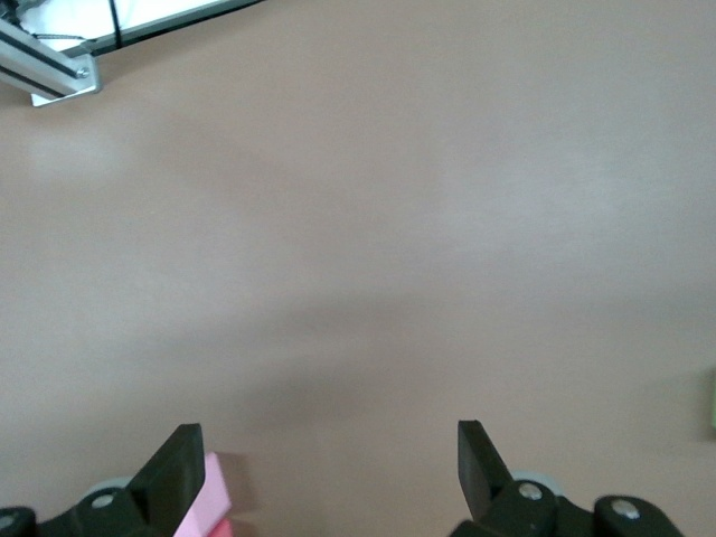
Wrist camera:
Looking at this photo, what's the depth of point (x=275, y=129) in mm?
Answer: 454
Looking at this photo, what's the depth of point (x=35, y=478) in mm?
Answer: 506
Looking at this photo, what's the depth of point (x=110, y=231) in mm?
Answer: 486
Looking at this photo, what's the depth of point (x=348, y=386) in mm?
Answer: 448
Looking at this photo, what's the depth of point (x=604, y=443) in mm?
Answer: 412
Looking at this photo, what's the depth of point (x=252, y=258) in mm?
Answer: 461
